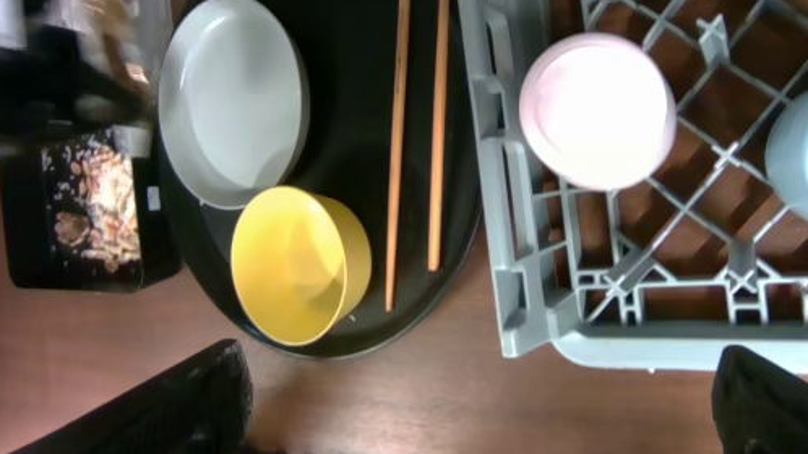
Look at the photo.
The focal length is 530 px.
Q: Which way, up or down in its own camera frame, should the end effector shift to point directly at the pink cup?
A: up
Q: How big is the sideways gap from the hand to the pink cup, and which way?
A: right by 4.6 centimetres
